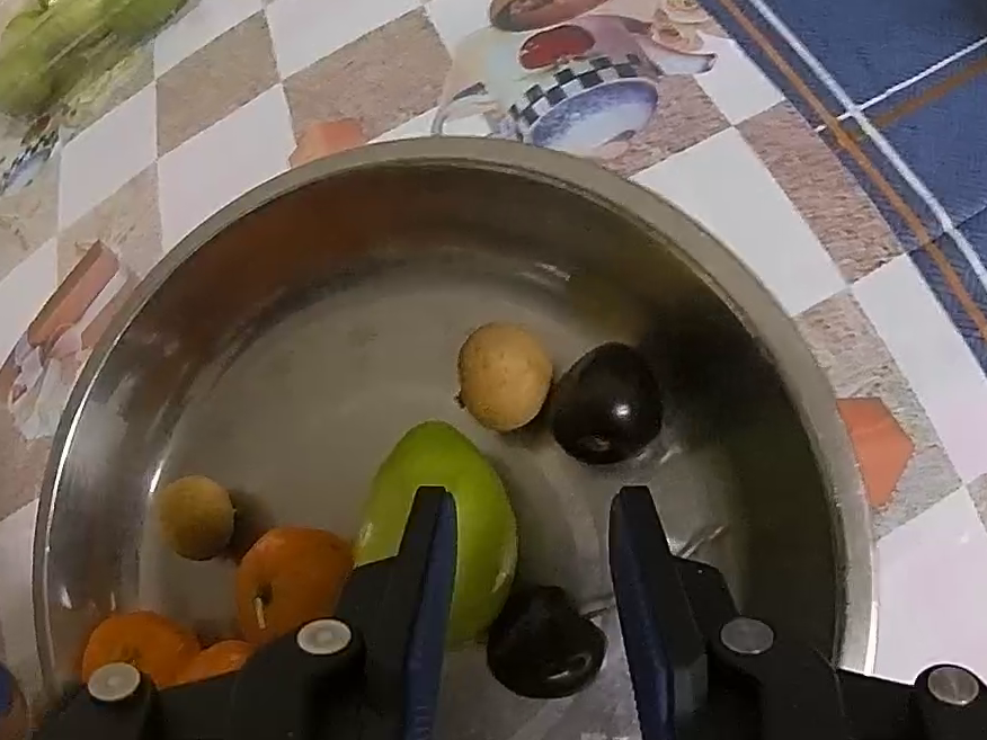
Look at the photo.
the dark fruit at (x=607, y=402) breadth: 28 mm
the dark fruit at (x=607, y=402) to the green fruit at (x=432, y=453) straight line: 41 mm
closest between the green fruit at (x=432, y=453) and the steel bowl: The green fruit
